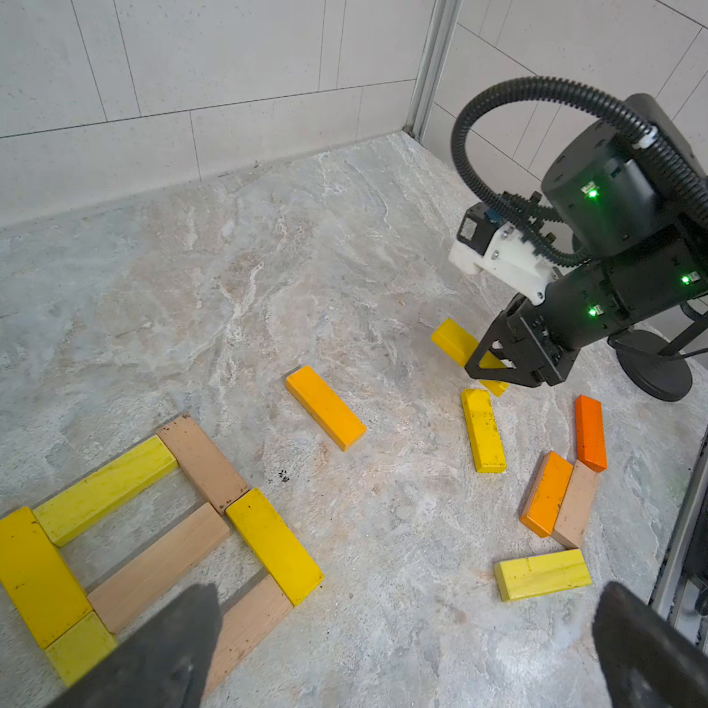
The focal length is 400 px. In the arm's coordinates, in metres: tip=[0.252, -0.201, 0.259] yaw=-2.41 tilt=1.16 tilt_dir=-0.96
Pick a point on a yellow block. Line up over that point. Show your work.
Yellow block: at (105, 490)
Spot straight below the gripper: (316, 670)
Gap right in the picture ≈ -0.173 m
Gap up in the picture ≈ 0.101 m
Picture right, in the arm's axes = (cos(yaw), sin(yaw)) = (cos(-2.41), sin(-2.41)) = (-0.744, -0.668)
Picture up, in the arm's axes = (-sin(yaw), cos(yaw)) = (0.668, -0.744)
Move = gap right × picture right + gap up × picture up = -0.173 × (-0.744, -0.668) + 0.101 × (0.668, -0.744) = (0.196, 0.040) m
Target = tip + move = (0.252, -0.201) + (0.196, 0.040) = (0.448, -0.161) m
Length of the move = √(0.196² + 0.040²) = 0.200 m
Already lined up (within 0.02 m)? 0.200 ≥ 0.02, so no
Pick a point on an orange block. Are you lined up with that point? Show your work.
Orange block: at (546, 497)
Spot straight below the gripper: (316, 670)
Gap right in the picture ≈ 0.210 m
Gap up in the picture ≈ 0.134 m
Picture right, in the arm's axes = (cos(yaw), sin(yaw)) = (cos(-2.41), sin(-2.41)) = (-0.744, -0.668)
Picture up, in the arm's axes = (-sin(yaw), cos(yaw)) = (0.668, -0.744)
Move = gap right × picture right + gap up × picture up = 0.210 × (-0.744, -0.668) + 0.134 × (0.668, -0.744) = (-0.067, -0.240) m
Target = tip + move = (0.252, -0.201) + (-0.067, -0.240) = (0.185, -0.441) m
Length of the move = √((-0.067)² + (-0.240)²) = 0.249 m
Lined up (within 0.02 m)? 0.249 ≥ 0.02, so no
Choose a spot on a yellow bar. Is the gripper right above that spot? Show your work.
Yellow bar: at (251, 512)
Spot straight below the gripper: (316, 670)
Gap right in the picture ≈ -0.065 m
Gap up in the picture ≈ 0.095 m
Picture right, in the arm's axes = (cos(yaw), sin(yaw)) = (cos(-2.41), sin(-2.41)) = (-0.744, -0.668)
Picture up, in the arm's axes = (-sin(yaw), cos(yaw)) = (0.668, -0.744)
Move = gap right × picture right + gap up × picture up = -0.065 × (-0.744, -0.668) + 0.095 × (0.668, -0.744) = (0.112, -0.027) m
Target = tip + move = (0.252, -0.201) + (0.112, -0.027) = (0.364, -0.228) m
Length of the move = √(0.112² + (-0.027)²) = 0.115 m
Lined up (within 0.02 m)? 0.115 ≥ 0.02, so no
